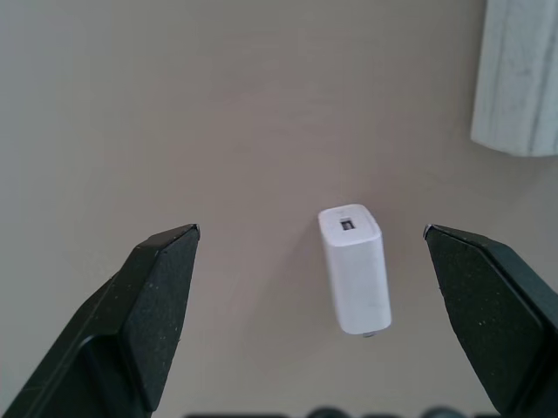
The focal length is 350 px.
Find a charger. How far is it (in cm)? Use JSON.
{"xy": [355, 269], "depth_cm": 14.1}
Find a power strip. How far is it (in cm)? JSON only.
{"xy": [519, 78], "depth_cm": 11.9}
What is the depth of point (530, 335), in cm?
6.1
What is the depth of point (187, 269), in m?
0.095
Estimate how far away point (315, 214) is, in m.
0.176
